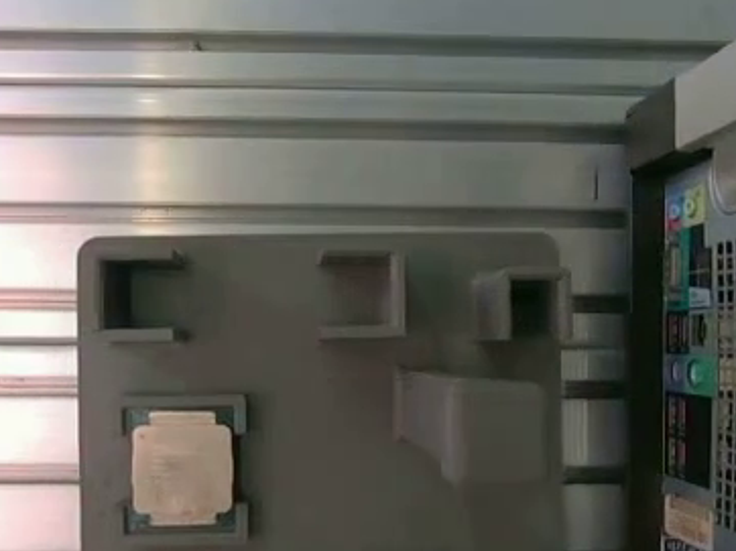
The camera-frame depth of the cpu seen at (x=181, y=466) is 13.2 inches.
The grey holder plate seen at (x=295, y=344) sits 14.2 inches from the camera.
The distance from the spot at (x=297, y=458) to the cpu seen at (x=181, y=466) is 2.1 inches.
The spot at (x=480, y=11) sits 15.3 inches from the camera.
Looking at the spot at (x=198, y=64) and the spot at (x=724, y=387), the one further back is the spot at (x=198, y=64).
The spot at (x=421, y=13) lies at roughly 15.1 inches from the camera.
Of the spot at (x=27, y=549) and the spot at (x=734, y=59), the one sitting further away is the spot at (x=27, y=549).
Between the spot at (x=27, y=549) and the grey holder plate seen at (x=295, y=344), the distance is 6.0 inches.
